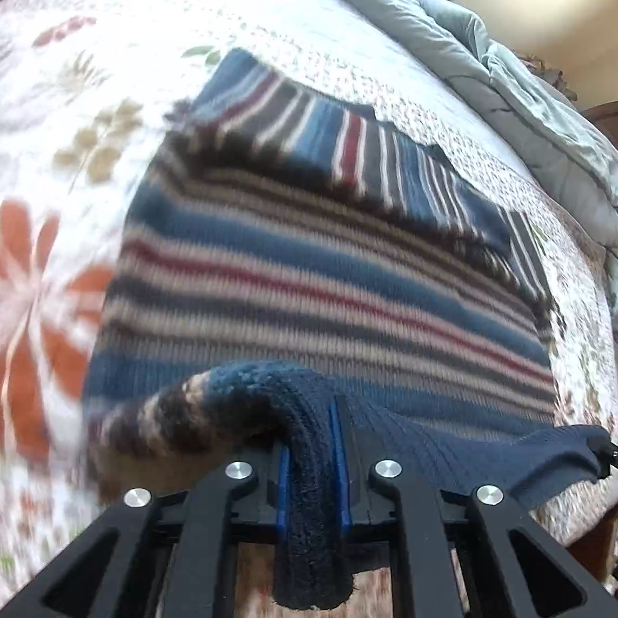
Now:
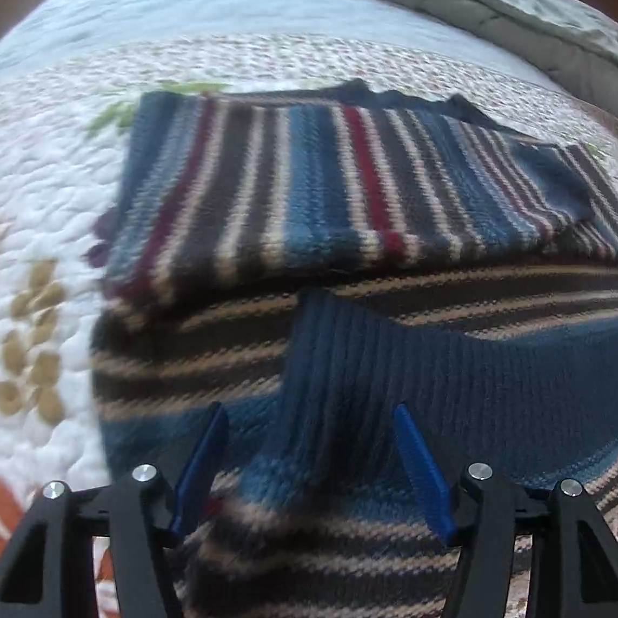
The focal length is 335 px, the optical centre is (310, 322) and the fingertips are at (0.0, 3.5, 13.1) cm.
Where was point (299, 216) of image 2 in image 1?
[303, 146]
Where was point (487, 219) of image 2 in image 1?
[415, 203]
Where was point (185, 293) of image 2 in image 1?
[228, 149]
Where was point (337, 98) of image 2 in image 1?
[350, 109]
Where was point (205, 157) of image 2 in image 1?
[262, 97]
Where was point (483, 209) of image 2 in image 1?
[416, 197]
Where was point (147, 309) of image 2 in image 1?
[204, 144]
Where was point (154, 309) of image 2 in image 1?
[207, 148]
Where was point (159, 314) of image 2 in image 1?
[207, 153]
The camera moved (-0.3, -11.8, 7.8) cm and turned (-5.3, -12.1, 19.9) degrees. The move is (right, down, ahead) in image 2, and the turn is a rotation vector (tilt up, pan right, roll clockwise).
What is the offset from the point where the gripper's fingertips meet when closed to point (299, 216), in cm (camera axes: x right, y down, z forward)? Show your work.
In image 1: (303, 146)
Lens distortion: too large to triangulate
Depth ~ 16.8 cm
Right of the camera ~ -0.6 cm
Down from the camera ~ -5.5 cm
Offset = (right, down, depth) - fingertips = (-0.6, -5.5, 16.8) - (0.0, 3.5, 13.1) = (-0.6, -9.0, 3.7) cm
Between the fingers? no
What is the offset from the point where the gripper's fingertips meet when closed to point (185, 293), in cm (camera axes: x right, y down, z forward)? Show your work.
In image 1: (228, 149)
Lens distortion: too large to triangulate
Depth ~ 14.5 cm
Right of the camera ~ -5.7 cm
Down from the camera ~ -1.3 cm
Offset = (right, down, depth) - fingertips = (-5.7, -1.3, 14.5) - (0.0, 3.5, 13.1) = (-5.7, -4.8, 1.4) cm
Between the fingers? no
